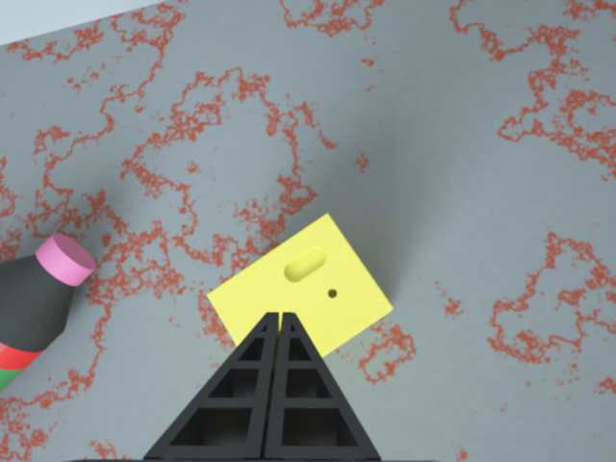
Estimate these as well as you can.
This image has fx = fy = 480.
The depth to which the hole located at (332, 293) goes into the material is 0.3 in.
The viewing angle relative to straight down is 14°.
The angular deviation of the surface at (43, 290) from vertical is 40°.
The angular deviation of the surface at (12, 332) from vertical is 43°.
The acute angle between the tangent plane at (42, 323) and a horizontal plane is 72°.
